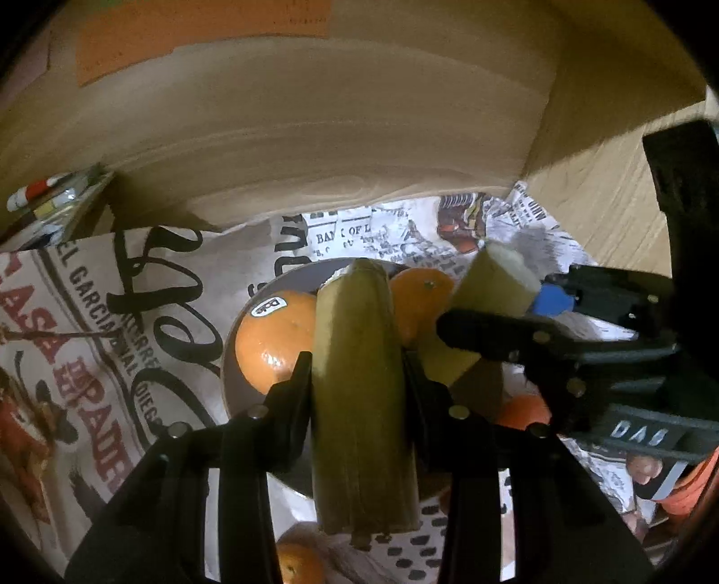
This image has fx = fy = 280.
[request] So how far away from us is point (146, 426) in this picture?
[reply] About 5.1 in
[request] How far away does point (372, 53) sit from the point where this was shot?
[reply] About 6.6 in
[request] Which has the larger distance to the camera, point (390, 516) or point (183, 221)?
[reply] Point (183, 221)
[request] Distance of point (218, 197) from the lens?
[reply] About 8.4 in
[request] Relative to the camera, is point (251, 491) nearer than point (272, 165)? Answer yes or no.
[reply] Yes
